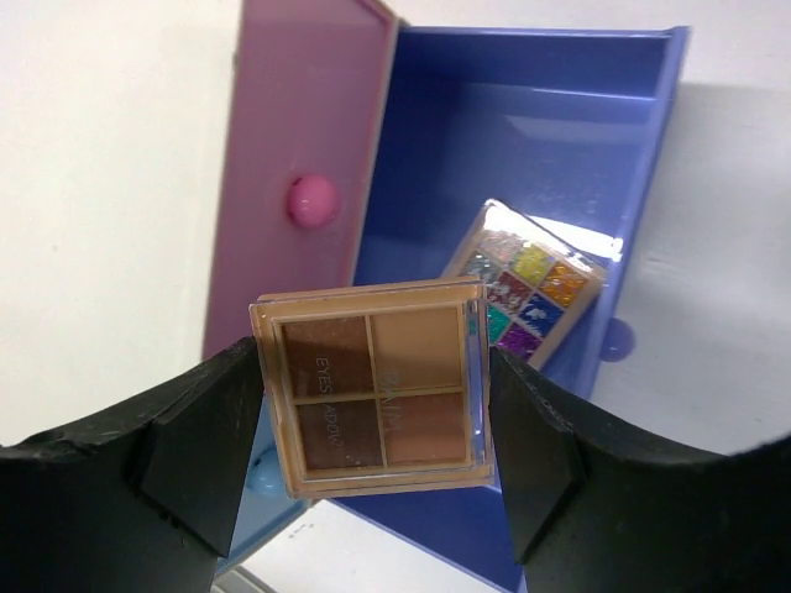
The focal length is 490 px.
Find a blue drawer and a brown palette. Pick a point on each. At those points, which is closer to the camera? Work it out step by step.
Blue drawer: pixel (519, 124), depth: about 25.1 cm
Brown palette: pixel (383, 387), depth: about 13.1 cm
Comparison: 13.1 < 25.1
Answer: brown palette
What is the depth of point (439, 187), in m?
0.28
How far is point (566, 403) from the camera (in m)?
0.10
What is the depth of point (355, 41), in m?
0.17
